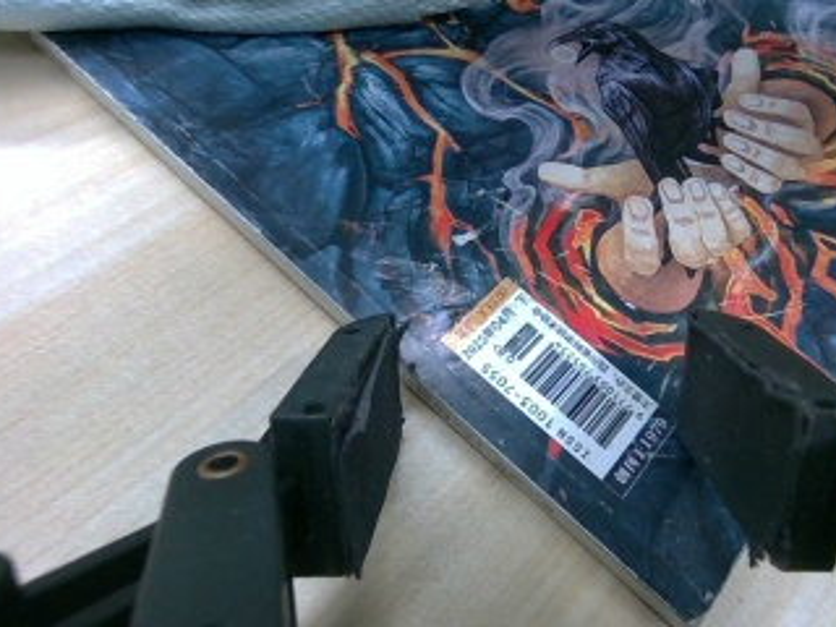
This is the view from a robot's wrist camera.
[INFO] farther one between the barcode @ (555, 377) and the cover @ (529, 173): cover
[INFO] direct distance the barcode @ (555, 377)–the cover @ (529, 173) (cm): 6
